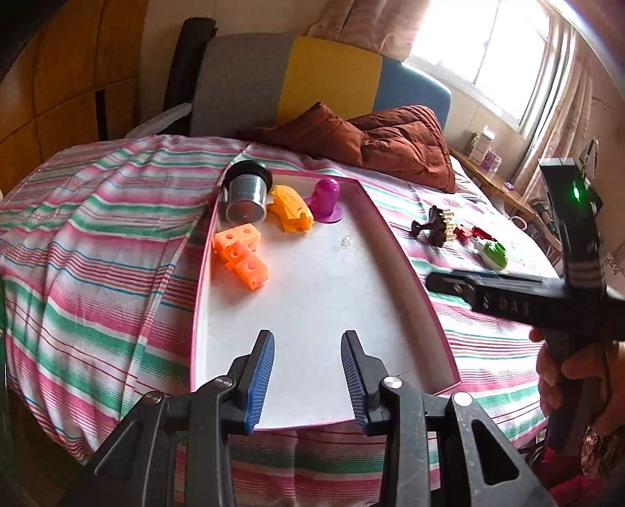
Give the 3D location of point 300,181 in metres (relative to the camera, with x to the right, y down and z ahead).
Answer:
(-0.009, -0.128, 0.319)

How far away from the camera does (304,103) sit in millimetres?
791

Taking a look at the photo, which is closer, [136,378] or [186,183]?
[136,378]

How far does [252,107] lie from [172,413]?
1043mm

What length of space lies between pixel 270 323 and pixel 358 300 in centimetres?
8.4

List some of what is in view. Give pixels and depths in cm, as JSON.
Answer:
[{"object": "purple toy", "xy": [327, 200], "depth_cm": 28.3}, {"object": "yellow toy", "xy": [292, 209], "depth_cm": 25.3}, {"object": "tray", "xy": [324, 312], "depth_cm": 20.3}]

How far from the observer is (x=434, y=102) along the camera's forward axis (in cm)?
77.0

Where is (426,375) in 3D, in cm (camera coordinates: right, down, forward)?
(10.2, 8.8, 17.5)

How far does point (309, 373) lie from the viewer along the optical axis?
0.165 meters

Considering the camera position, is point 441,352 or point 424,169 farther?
point 424,169

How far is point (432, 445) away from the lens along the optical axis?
0.135 metres

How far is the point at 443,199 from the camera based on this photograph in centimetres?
46.5

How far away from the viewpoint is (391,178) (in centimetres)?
46.8

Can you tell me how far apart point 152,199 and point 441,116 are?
116.7cm

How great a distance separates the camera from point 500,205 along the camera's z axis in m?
0.912

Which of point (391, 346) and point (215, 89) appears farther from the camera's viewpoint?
point (215, 89)

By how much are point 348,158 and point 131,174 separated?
0.406 meters

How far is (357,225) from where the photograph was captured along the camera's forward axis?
0.300 m
